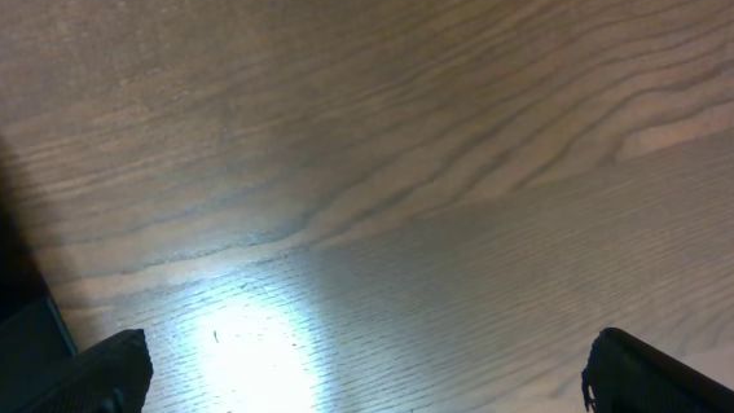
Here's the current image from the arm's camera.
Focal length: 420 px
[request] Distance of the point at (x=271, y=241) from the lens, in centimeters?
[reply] 27.8 centimeters
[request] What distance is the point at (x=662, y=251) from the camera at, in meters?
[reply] 0.328 meters
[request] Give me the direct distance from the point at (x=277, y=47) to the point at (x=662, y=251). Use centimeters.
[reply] 31.7 centimeters
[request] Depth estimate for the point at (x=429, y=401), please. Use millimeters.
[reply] 326 millimeters
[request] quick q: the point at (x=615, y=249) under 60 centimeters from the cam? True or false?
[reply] true
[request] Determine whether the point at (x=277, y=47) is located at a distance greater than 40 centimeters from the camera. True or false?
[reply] false
